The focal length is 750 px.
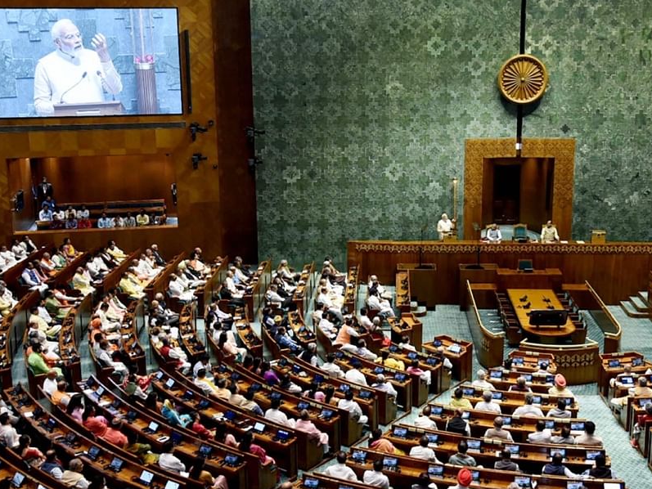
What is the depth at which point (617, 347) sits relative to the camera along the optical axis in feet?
47.4

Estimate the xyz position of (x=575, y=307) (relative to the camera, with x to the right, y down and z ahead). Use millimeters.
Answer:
(5601, 1423, 16619)

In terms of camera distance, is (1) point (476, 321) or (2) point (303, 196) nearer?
(1) point (476, 321)

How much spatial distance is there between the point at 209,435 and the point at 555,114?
14047 mm

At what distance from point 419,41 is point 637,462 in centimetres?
1300

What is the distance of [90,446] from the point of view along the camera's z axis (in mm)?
9443

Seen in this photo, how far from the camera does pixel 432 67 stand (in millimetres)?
20221

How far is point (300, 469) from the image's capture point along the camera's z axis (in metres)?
10.4

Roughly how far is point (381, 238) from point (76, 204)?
10.3 meters

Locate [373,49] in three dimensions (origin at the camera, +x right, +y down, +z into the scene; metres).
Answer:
(1.29, -5.30, 20.23)

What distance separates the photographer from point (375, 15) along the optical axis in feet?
65.8

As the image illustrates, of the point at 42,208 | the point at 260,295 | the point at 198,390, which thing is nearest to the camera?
the point at 198,390

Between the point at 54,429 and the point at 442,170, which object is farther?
the point at 442,170

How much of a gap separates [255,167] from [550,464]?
45.2ft

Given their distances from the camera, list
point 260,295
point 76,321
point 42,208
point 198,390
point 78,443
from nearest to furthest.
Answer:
point 78,443
point 198,390
point 76,321
point 260,295
point 42,208

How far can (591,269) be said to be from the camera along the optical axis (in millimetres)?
18322

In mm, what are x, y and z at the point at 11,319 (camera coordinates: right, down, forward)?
(-5806, 1380, 14089)

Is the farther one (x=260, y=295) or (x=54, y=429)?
(x=260, y=295)

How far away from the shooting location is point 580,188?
2034 centimetres

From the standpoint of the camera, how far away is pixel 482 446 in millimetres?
9707

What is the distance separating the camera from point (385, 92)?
20.5 m

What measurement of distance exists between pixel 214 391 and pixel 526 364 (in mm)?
5587

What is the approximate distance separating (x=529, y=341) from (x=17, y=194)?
1487 cm
